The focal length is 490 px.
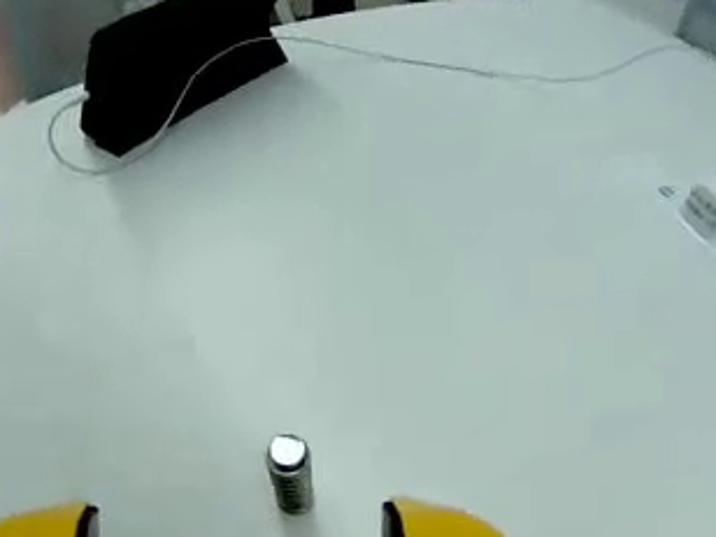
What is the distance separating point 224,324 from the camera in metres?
0.260

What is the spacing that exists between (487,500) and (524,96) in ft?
1.304

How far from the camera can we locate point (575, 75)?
1.697 ft

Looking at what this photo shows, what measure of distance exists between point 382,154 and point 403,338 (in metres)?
0.172

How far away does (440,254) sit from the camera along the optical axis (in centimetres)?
30.3

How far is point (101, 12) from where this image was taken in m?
0.899

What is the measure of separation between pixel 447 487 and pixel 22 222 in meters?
0.353

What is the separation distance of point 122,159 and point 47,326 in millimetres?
182

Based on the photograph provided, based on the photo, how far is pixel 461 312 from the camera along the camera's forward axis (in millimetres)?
272

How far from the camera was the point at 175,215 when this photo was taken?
1.062 feet

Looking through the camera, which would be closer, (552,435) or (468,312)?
(552,435)

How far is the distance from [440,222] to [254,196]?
130 millimetres

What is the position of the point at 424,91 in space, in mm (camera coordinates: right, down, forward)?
(71, -171, 458)

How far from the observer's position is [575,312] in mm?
274

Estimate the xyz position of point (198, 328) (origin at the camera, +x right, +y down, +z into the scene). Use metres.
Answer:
(-0.087, 0.034, 0.257)

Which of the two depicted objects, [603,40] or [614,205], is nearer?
[614,205]

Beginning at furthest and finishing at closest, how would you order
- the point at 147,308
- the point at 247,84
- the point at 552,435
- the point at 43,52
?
the point at 43,52
the point at 247,84
the point at 147,308
the point at 552,435

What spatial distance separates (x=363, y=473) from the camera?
207 mm

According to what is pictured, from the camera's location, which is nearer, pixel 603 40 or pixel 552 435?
pixel 552 435

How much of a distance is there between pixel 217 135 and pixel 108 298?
189mm

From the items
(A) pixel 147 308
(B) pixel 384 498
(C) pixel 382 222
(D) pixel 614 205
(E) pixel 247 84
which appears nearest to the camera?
(B) pixel 384 498

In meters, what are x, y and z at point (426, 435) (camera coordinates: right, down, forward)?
(0.035, 0.078, 0.221)

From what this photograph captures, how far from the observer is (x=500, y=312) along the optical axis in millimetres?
273
